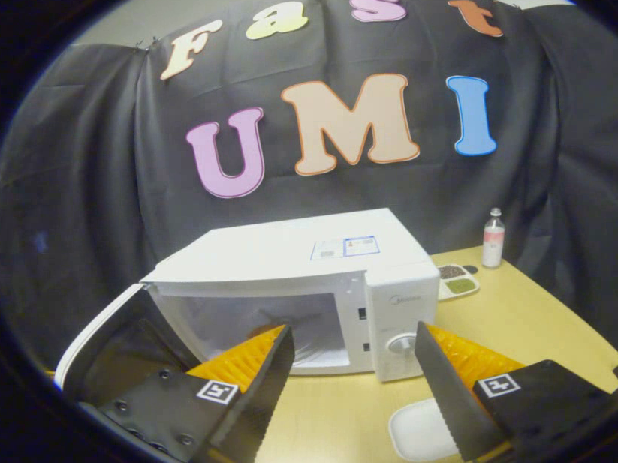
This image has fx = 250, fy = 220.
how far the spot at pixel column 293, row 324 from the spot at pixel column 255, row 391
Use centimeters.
Approximately 40.4 cm

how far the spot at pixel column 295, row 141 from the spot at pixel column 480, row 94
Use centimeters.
Approximately 60.7 cm

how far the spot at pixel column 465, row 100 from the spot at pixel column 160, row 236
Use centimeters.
Approximately 121.1 cm

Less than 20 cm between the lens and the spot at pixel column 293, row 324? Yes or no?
No

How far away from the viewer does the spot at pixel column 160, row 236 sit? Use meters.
Approximately 0.846 m

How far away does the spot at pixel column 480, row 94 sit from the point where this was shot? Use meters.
Approximately 0.480 m

